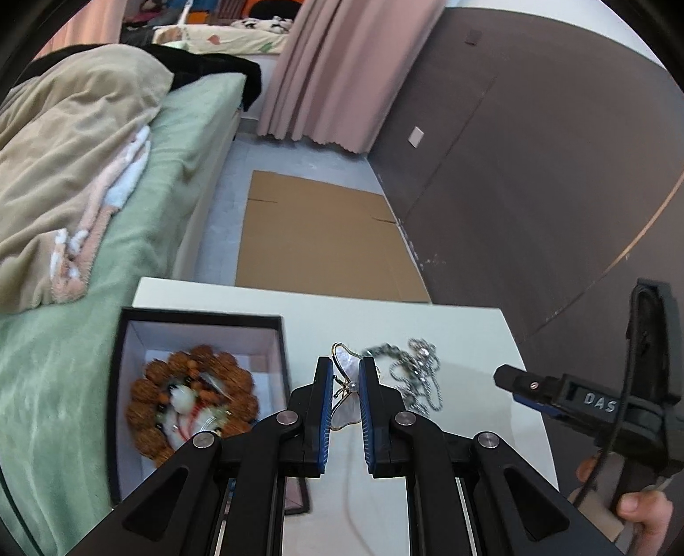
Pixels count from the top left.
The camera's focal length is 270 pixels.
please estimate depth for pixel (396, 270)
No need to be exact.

Approx. 103cm

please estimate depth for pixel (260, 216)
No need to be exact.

Approx. 96cm

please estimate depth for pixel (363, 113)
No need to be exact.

Approx. 131cm

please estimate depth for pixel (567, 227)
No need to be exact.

Approx. 50cm

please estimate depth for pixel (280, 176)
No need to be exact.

Approx. 118cm

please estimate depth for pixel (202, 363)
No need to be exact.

Approx. 15cm

